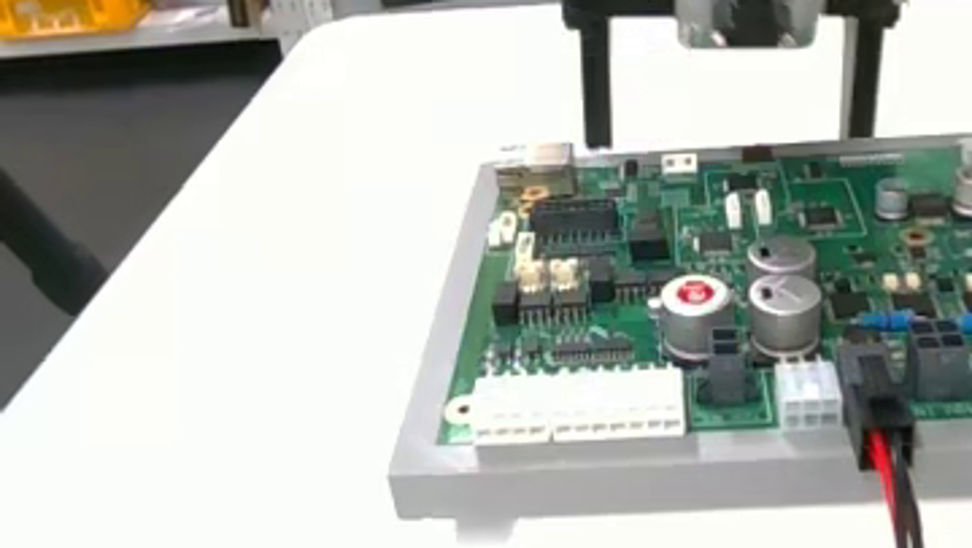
1. To protect a centred gripper from the white connector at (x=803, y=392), on which side should a bumper pad go, right or left?
A: right
B: left
A
2. Which way should a virtual pan shift the view, left or right, so that the white connector drifts toward the edge?
A: right
B: left
B
